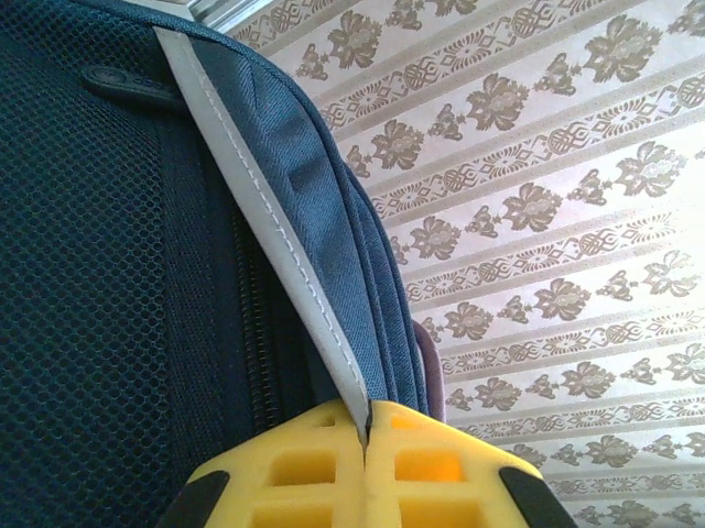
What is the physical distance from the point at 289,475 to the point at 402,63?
54.7 centimetres

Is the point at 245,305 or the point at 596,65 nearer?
the point at 245,305

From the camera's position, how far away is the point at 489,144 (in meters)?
0.54

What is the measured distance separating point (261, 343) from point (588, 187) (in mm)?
542

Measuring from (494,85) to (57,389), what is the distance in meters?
0.54

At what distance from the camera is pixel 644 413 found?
0.63 metres

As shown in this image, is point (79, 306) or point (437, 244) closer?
point (79, 306)

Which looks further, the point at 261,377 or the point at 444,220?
the point at 444,220

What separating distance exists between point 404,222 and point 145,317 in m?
0.54

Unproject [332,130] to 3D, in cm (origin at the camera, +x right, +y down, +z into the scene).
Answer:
(-3.4, -18.7, 59.5)

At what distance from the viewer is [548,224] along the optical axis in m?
0.56

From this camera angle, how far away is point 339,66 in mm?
558

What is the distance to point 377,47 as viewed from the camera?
1.755 feet

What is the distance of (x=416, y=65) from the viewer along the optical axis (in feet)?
1.74

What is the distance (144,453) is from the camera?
8.5cm

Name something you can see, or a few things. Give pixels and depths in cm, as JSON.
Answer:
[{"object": "bag", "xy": [111, 275], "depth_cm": 9.5}]

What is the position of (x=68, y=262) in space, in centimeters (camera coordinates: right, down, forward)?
(-6.3, -0.1, 9.3)

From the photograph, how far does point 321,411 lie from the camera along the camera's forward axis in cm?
8.3
